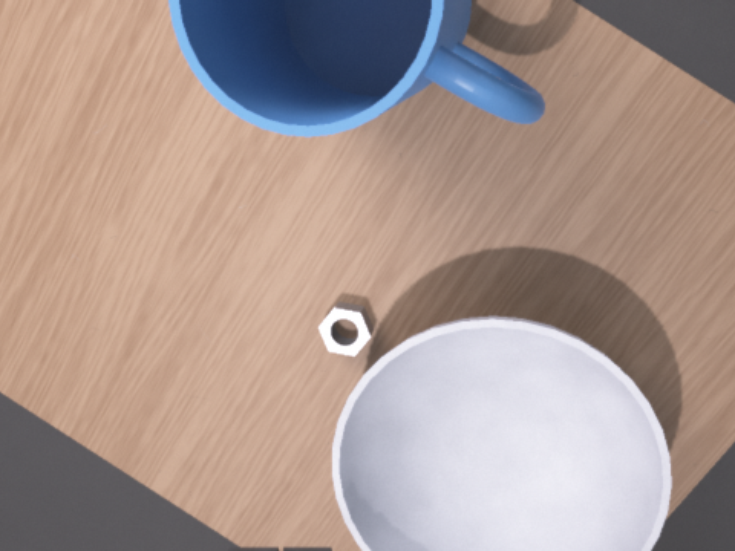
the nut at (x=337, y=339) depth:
37.4 centimetres
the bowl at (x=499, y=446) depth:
37.6 centimetres
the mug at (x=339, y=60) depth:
34.3 centimetres
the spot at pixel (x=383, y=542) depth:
36.5 centimetres
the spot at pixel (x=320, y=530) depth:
40.7 centimetres
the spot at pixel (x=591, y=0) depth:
32.5 centimetres
